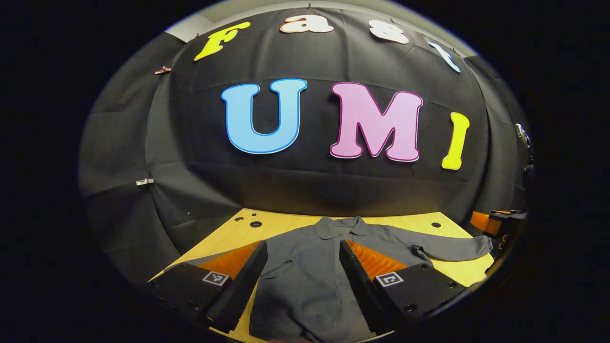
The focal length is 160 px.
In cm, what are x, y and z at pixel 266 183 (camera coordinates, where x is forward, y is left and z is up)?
(62.9, 16.0, -4.2)

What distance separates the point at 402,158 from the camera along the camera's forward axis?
0.492 meters

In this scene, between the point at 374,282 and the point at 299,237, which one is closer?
the point at 374,282

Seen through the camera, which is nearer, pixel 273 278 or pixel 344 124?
pixel 273 278

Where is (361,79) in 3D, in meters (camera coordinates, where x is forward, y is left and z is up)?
(0.411, -0.200, 0.380)

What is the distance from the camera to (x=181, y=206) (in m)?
0.579

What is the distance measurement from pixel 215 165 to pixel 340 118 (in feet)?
1.875

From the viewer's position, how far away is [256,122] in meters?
0.515

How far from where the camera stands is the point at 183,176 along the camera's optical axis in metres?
0.596

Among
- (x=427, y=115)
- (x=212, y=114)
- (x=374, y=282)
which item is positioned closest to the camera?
(x=374, y=282)

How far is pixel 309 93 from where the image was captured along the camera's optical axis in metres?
0.461

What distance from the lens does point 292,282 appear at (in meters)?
0.302

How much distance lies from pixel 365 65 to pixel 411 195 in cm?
64.3

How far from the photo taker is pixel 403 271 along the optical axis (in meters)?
0.068

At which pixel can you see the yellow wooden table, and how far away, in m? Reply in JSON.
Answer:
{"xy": [286, 222], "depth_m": 0.631}

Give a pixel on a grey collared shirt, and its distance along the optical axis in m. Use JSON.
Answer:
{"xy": [305, 281], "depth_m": 0.307}

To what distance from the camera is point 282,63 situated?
424 millimetres

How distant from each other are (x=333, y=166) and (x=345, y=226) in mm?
285

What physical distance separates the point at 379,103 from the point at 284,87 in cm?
33.8
